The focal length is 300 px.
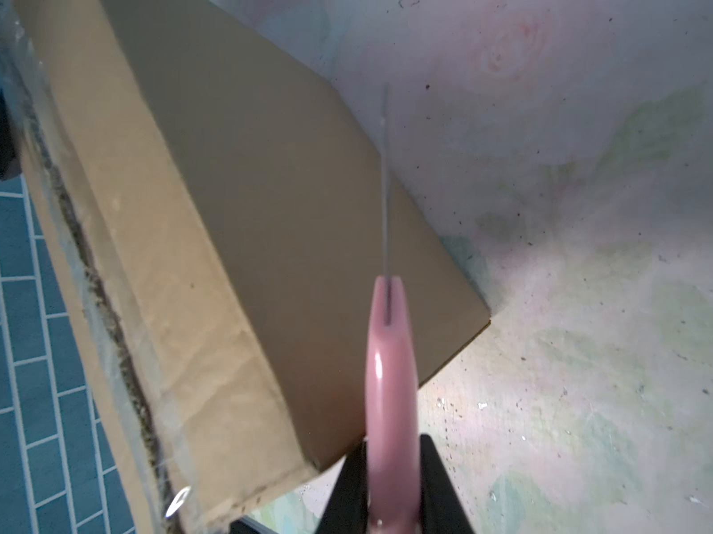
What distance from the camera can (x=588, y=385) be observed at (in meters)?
0.166

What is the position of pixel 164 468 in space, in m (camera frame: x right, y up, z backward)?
(-0.060, -0.060, -0.099)

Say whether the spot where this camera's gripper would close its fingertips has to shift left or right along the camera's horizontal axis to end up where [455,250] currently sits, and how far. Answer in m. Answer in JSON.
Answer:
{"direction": "right", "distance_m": 0.063}

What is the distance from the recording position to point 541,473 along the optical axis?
18.4 cm

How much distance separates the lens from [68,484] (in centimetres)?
56.1

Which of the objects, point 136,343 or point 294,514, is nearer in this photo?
point 136,343

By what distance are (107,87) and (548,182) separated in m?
0.209

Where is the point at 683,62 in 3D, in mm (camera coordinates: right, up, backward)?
(164, 97, -138)

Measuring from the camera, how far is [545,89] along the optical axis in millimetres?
175

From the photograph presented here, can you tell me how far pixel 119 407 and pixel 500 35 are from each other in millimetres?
266

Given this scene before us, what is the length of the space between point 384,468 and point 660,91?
0.213 meters

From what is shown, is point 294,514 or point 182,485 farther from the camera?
point 294,514

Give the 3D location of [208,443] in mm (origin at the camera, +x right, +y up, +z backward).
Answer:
(-41, -46, -87)

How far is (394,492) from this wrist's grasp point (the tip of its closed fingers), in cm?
3.0

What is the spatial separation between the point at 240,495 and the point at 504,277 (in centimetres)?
17.9

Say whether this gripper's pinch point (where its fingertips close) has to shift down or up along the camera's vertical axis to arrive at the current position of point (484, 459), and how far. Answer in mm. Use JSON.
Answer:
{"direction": "down", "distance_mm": 77}

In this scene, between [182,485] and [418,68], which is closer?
[182,485]

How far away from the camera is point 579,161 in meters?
0.165

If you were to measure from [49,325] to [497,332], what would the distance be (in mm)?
721

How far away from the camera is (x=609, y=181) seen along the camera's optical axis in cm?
15.7

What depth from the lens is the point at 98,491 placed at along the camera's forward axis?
59.0 centimetres

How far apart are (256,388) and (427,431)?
0.653 feet

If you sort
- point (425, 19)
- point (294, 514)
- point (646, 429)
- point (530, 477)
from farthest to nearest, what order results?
point (294, 514) → point (425, 19) → point (530, 477) → point (646, 429)

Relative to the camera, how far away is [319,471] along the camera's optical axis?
69 millimetres

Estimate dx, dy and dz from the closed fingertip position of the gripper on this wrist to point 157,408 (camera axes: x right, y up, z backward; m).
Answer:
(-0.071, 0.012, -0.009)

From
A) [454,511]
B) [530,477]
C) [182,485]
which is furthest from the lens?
[530,477]

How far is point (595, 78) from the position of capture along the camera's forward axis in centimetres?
16.0
